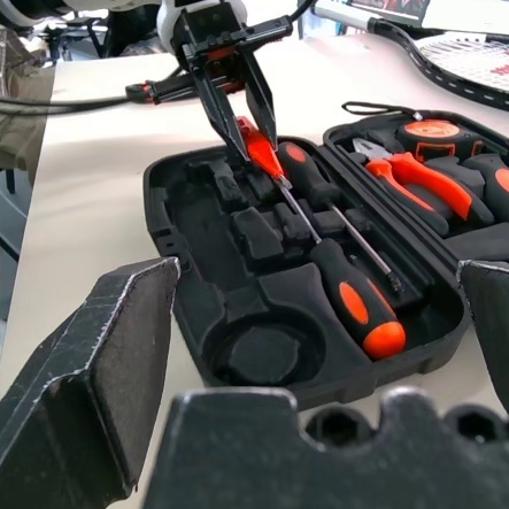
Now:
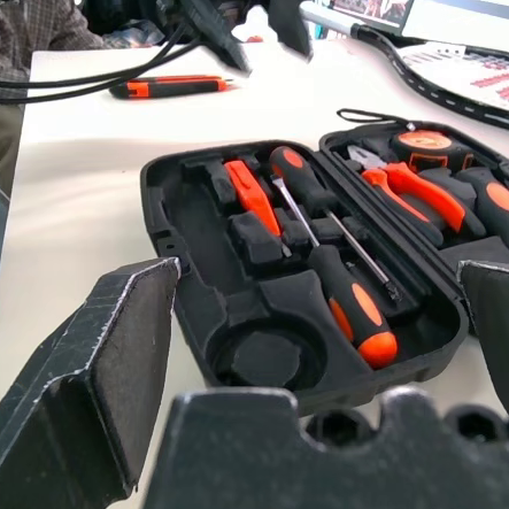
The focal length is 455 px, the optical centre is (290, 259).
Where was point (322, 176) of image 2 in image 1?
[325, 169]
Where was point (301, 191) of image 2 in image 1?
[304, 185]
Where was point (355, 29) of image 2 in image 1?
[372, 23]
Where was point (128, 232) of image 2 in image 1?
[132, 231]
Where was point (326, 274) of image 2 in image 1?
[328, 267]
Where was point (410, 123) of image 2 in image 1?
[417, 113]
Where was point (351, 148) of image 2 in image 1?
[355, 141]
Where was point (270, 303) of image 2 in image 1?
[269, 298]
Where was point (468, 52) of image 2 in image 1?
[488, 40]
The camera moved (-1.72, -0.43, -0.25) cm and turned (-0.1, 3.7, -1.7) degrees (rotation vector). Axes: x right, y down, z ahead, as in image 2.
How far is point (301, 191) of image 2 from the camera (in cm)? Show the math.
In image 1: (304, 185)
Lens distortion: small
With the camera's turn undone = (304, 185) rotated by (0.1, -3.7, 1.7) degrees = (277, 184)
Shift in x = 277 − 301 = -24 px
Pixels from centre = 277 − 290 = -13 px
Depth = (focal length × move right − pixels from centre × move ahead) / shift = (455 × (-1.72) − (-13) × (-0.25)) / (-24) = (-782.6 − 3.25) / (-24) = -785.85 / (-24) = 32.7 cm
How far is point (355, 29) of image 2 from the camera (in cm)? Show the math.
In image 1: (372, 23)
Lens distortion: small
With the camera's turn undone = (372, 23) rotated by (0.1, -3.7, 1.7) degrees = (349, 26)
Shift in x = 349 − 355 = -6 px, too small to triangulate
Depth ≈ 78.6 cm
